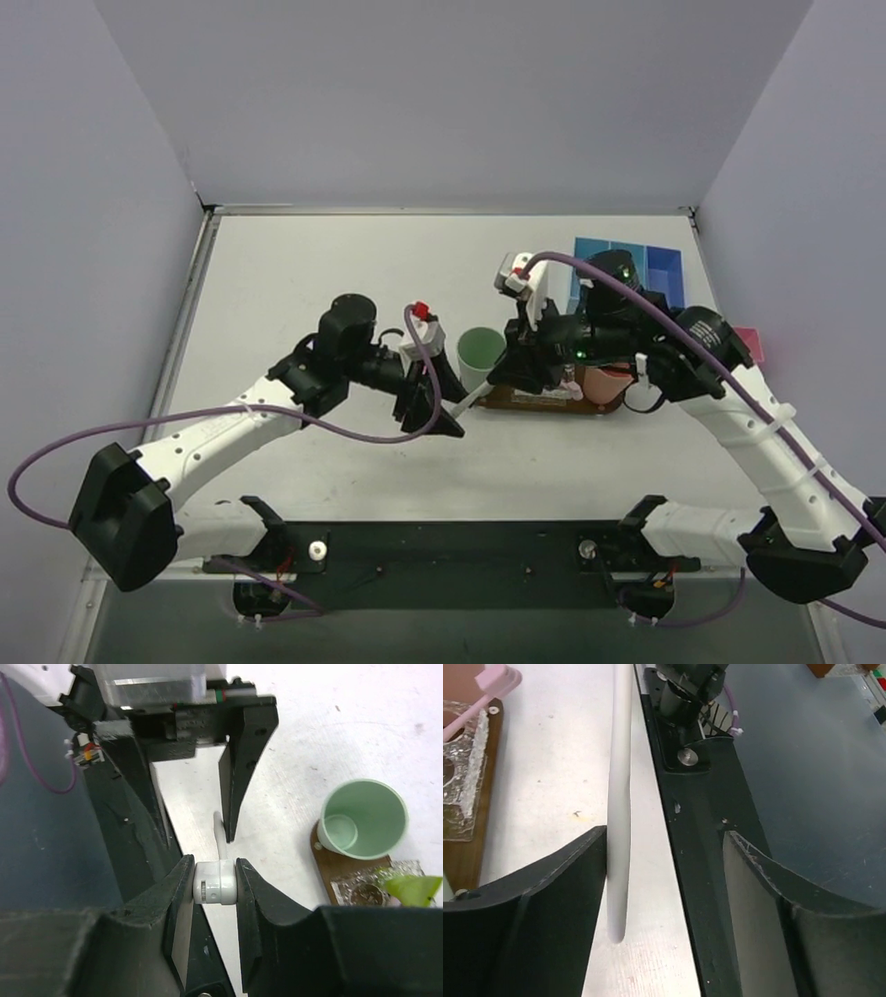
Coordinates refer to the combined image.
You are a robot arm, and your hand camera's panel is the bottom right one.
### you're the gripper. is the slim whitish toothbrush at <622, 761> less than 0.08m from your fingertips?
Yes.

